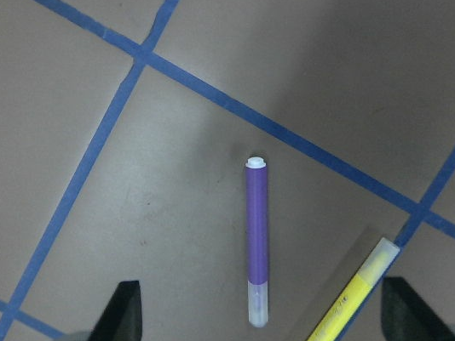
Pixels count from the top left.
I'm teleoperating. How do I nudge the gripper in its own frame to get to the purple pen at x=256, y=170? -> 0.008 metres to the right / 0.025 metres up / 0.133 metres forward
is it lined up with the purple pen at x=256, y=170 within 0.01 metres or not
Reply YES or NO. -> NO
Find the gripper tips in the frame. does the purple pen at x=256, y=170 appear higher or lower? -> higher
